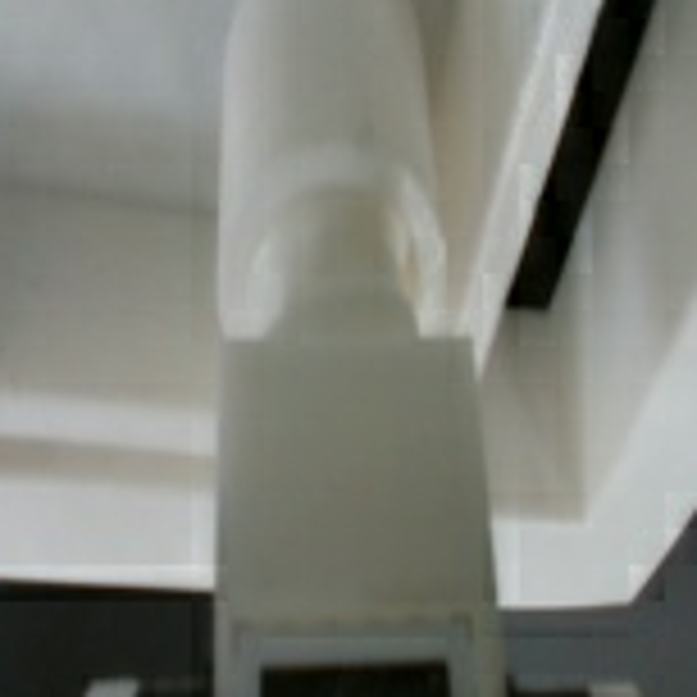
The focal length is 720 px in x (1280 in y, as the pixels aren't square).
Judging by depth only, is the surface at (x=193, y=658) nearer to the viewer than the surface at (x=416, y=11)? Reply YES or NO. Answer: NO
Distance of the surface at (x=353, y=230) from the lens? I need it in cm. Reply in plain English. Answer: Relative to the camera, the surface at (x=353, y=230) sits at a depth of 8.3 cm.
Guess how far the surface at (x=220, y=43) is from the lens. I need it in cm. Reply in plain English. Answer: The camera sees the surface at (x=220, y=43) at a depth of 11.7 cm.
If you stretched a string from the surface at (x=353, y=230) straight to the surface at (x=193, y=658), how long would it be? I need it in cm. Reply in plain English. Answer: Going straight from the surface at (x=353, y=230) to the surface at (x=193, y=658) covers 15.5 cm.
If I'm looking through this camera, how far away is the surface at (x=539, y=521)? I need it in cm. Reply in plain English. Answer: The surface at (x=539, y=521) has a depth from the camera of 14.0 cm.
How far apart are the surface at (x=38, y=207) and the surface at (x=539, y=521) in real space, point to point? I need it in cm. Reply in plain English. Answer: A string stretched from the surface at (x=38, y=207) to the surface at (x=539, y=521) would measure 10.0 cm.
